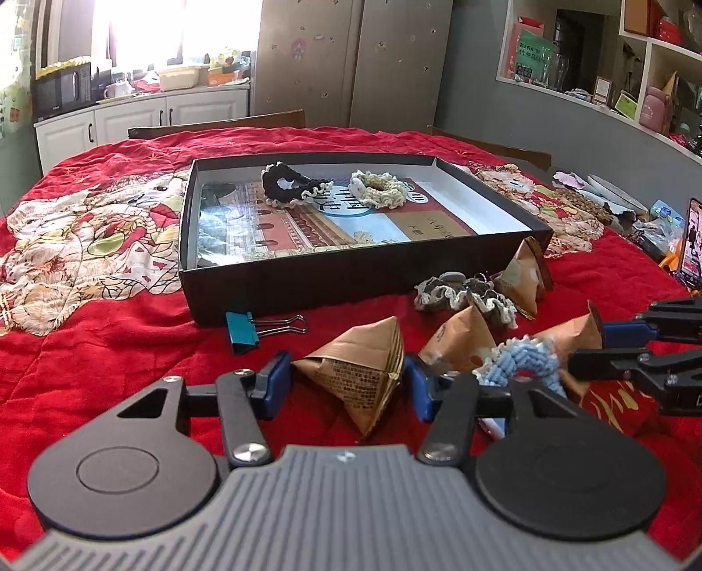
Operator: At what distance from the camera does the black box seen at (307, 281) appear (mm)?
Robot: 195 mm
Operator: How far is the teal binder clip seen at (241, 327) from where the picture was taken (mm)?
Robot: 180 mm
Operator: For this image, determine the depth of the brown pyramid packet seen at (364, 374). Measure in mm.
Robot: 133 mm
Operator: Say the depth of the grey frilled scrunchie seen at (461, 294). Measure in mm.
Robot: 188 mm
Operator: Compare the depth of pixel (482, 262) and the black scrunchie seen at (285, 185); which is closer to the camera?
Robot: Pixel (482, 262)
Operator: the depth at pixel (140, 280) (mm)?
Robot: 207 mm
